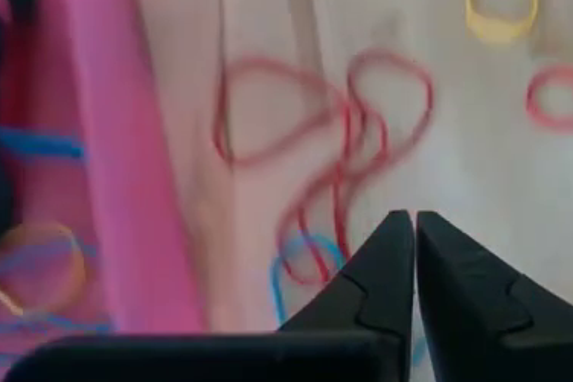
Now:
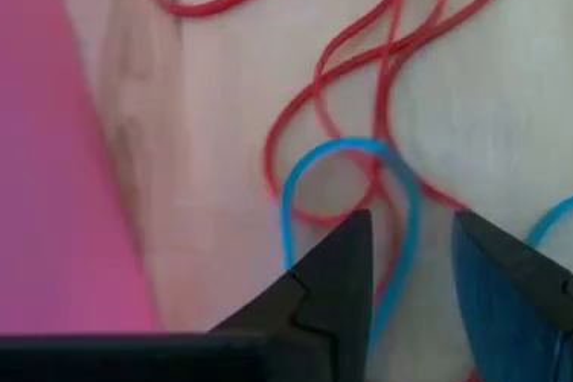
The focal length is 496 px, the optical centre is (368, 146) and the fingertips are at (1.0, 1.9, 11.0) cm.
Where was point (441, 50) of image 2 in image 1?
[382, 180]
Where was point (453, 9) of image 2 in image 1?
[391, 153]
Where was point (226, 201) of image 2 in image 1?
[256, 272]
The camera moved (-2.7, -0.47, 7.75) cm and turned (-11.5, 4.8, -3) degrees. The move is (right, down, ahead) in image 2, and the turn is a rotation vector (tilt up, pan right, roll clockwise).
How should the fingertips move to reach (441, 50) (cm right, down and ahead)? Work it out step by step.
In image 1: (382, 180)
Lens distortion: small
Corrected for the turn = (382, 180) rotated by (11.5, -4.8, 3) degrees = (341, 80)
Shift in x = 341 − 441 = -100 px
Pixels from centre = 341 − 368 = -27 px
Depth = (focal length × move right − pixels from centre × move ahead) / shift = (496 × (-2.7) − (-27) × 7.75) / (-100) = (-1339.2 − (-209.25)) / (-100) = -1129.95 / (-100) = 11.3 cm
Right of the camera = (x − centre x) × depth / focal length = (441 − 368) × 11.3 / 496 = 1.7 cm
Down from the camera = (y − centre y) × depth / focal length = (50 − 146) × 11.3 / 496 = -2.2 cm
From the fingertips = (right, down, depth) − fingertips = (1.7, -2.2, 11.3) − (1.0, 1.9, 11.0) = (0.7, -4.1, 0.3) cm
Between the fingers? no
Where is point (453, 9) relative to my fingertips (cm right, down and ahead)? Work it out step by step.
In image 1: (391, 153)
Lens distortion: small
Corrected for the turn = (391, 153) rotated by (11.5, -4.8, 3) degrees = (352, 52)
Shift in x = 352 − 453 = -101 px
Pixels from centre = 352 − 368 = -16 px
Depth = (focal length × move right − pixels from centre × move ahead) / shift = (496 × (-2.7) − (-16) × 7.75) / (-101) = (-1339.2 − (-124)) / (-101) = -1215.2 / (-101) = 12.0 cm
Right of the camera = (x − centre x) × depth / focal length = (453 − 368) × 12.0 / 496 = 2.1 cm
Down from the camera = (y − centre y) × depth / focal length = (9 − 146) × 12.0 / 496 = -3.3 cm
From the fingertips = (right, down, depth) − fingertips = (2.1, -3.3, 12.0) − (1.0, 1.9, 11.0) = (1.1, -5.2, 1.0) cm
Between the fingers? no
